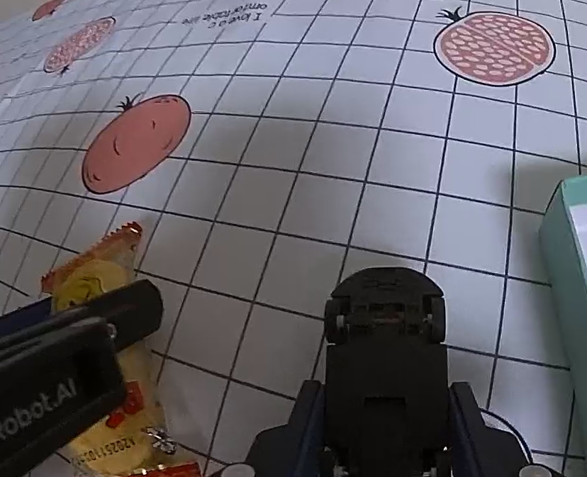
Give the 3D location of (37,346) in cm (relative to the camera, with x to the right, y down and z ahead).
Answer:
(-5.3, 2.0, 7.5)

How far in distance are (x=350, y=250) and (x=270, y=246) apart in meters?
0.03

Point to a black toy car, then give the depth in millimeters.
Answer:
(384, 346), 115 millimeters

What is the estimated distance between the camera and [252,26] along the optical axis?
0.825ft

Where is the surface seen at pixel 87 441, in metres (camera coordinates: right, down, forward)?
(-0.072, 0.064, 0.122)

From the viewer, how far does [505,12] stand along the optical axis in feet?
0.69

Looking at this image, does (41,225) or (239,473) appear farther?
(41,225)

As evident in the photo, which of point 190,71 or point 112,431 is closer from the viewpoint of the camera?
point 112,431

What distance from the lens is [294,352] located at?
14.8 cm

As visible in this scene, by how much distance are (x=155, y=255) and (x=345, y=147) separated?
0.09 metres

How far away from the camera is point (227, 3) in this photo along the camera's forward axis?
27.6cm

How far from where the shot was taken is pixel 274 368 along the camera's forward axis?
0.483 ft

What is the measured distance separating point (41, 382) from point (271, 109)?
0.552 feet

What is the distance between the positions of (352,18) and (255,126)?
0.10 m

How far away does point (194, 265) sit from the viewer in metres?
0.18

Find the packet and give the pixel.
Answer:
(100, 275)

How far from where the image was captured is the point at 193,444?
0.465 feet

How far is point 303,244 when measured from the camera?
167 mm

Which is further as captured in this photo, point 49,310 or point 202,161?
point 202,161

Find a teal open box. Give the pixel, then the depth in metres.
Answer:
(564,261), 0.117 metres
